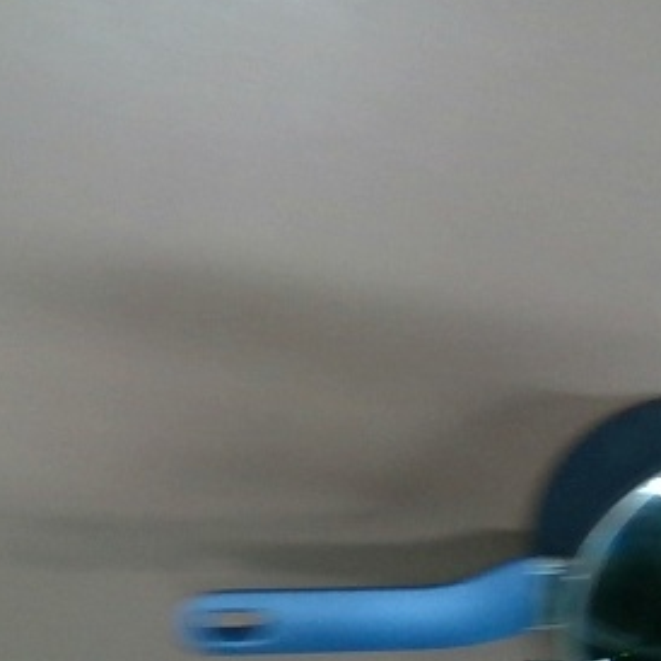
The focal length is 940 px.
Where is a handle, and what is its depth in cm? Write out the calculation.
Location: (360, 621)
Edge pixels: (180, 637), (562, 596)
Apparent size = sqrt((562 - 180)^2 + (637 - 596)^2) = 384 px
True size ≈ 17.3 cm
Depth = focal length * true size / apparent size = 940 * 17.3 / 384 = 42.3 cm
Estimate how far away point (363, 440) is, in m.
0.494
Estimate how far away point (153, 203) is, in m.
0.460
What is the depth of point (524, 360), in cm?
48.8
